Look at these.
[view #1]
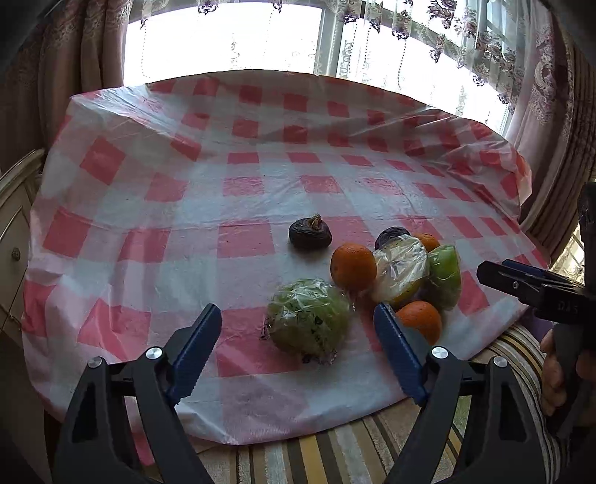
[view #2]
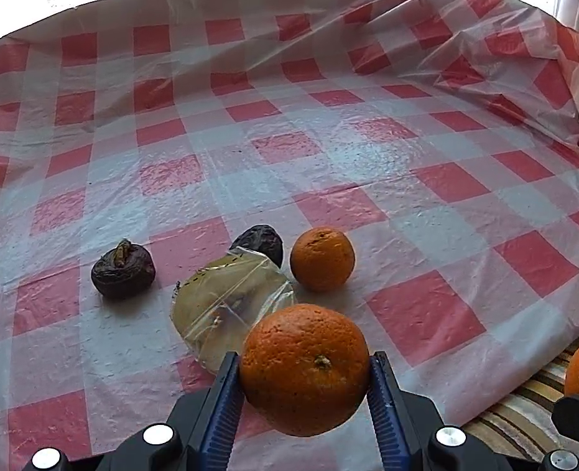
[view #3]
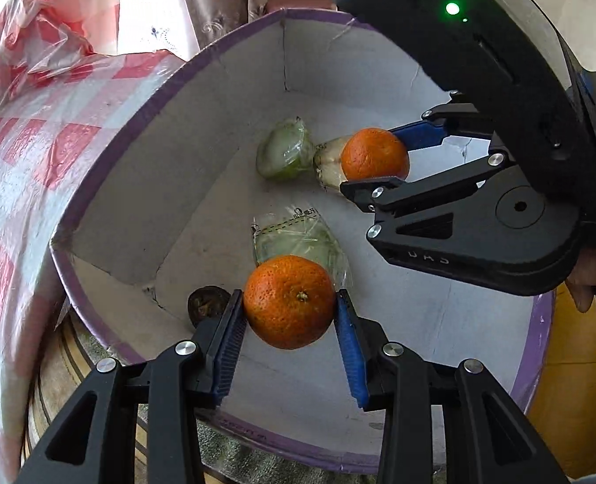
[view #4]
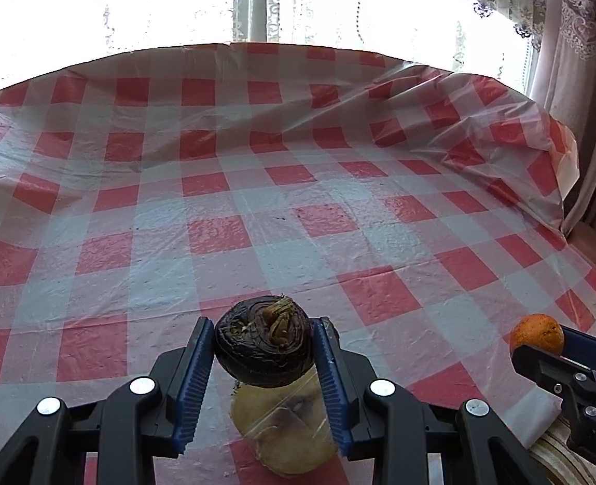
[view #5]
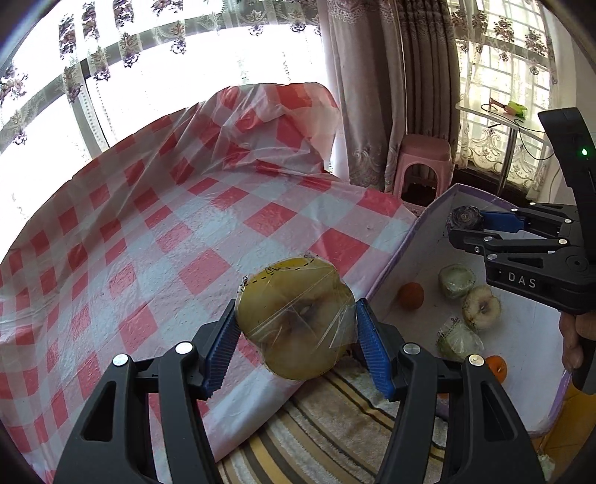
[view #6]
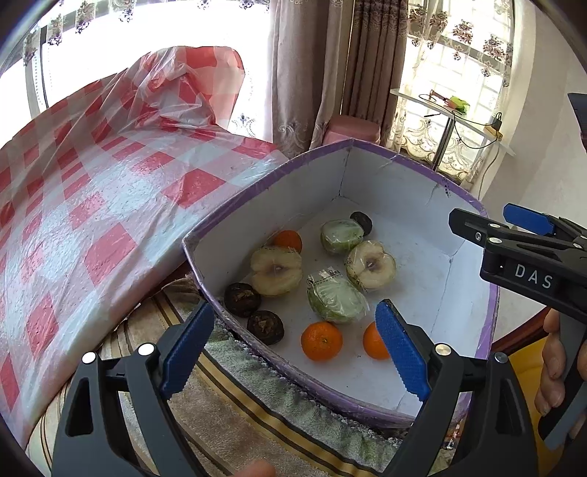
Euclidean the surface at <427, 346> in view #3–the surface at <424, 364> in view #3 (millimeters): 141
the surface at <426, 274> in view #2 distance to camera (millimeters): 233
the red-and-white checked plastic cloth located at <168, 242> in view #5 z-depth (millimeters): 312
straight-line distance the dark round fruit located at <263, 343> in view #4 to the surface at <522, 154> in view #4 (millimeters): 488
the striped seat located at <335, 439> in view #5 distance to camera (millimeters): 115
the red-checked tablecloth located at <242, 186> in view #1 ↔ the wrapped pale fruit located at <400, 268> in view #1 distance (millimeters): 231
